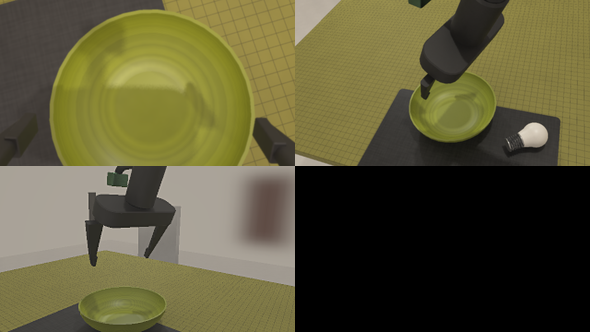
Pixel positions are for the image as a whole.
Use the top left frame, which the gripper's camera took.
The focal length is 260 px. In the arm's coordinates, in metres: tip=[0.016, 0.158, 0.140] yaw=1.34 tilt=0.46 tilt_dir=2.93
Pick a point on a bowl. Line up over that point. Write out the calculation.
Bowl: at (151, 106)
Going straight down, the gripper lands at: (146, 106)
Gap right in the image: about 0.006 m
Gap up in the image: about -0.001 m
Image right, in the arm's axes = (cos(yaw), sin(yaw)) = (cos(1.34), sin(1.34)) = (0.229, 0.973)
Image up, in the arm's axes = (-sin(yaw), cos(yaw)) = (-0.973, 0.229)
Move = gap right * image right + gap up * image up = 0.006 * (0.229, 0.973) + (-0.001) * (-0.973, 0.229) = (0.002, 0.006) m
Goal = tip + move = (0.016, 0.158) + (0.002, 0.006) = (0.018, 0.164) m
Distance to move = sqrt(0.002^2 + 0.006^2) = 0.006 m
Lined up to begin with (within 0.02 m)? 0.006 < 0.02, so yes
